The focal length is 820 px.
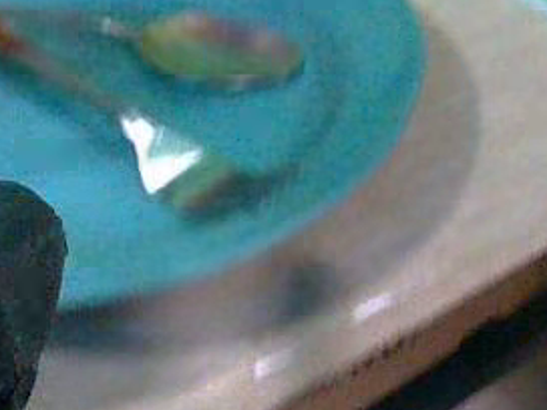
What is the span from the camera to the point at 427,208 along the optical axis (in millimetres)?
256

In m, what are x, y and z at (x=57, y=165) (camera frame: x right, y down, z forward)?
(-0.071, -0.013, 0.265)

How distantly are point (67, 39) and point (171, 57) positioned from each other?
0.156 feet

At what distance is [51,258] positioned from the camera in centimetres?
9.7

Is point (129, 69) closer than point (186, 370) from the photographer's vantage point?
No

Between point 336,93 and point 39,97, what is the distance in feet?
0.353

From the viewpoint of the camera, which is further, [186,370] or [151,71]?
[151,71]

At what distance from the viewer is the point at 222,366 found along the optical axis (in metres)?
0.220

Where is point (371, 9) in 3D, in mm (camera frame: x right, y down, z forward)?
(34, -69, 282)

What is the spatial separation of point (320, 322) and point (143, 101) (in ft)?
0.350

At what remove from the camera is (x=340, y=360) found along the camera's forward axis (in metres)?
0.221

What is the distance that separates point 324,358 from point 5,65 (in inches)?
6.61

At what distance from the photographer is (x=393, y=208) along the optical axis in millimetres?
257

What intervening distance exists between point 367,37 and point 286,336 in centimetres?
10.9

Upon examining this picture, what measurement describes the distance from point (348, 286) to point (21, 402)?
156 mm

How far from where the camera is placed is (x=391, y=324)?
0.748ft

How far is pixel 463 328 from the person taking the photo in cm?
24.7

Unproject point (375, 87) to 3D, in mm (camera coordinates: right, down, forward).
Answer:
(32, -37, 255)

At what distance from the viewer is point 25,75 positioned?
0.297 meters

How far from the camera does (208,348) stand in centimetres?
22.3
